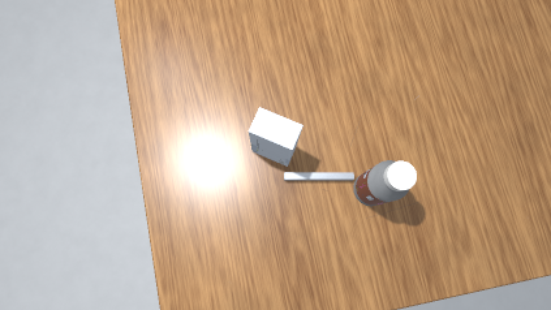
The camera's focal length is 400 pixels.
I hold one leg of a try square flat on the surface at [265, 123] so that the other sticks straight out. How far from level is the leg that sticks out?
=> about 90°
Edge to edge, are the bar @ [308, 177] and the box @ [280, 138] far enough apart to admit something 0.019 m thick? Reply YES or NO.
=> NO
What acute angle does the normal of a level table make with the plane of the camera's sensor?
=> about 79°
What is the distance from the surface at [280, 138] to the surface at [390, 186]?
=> about 0.124 m
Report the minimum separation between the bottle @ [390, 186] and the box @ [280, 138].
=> about 0.090 m
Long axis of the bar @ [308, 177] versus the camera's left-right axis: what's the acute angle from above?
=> about 0°
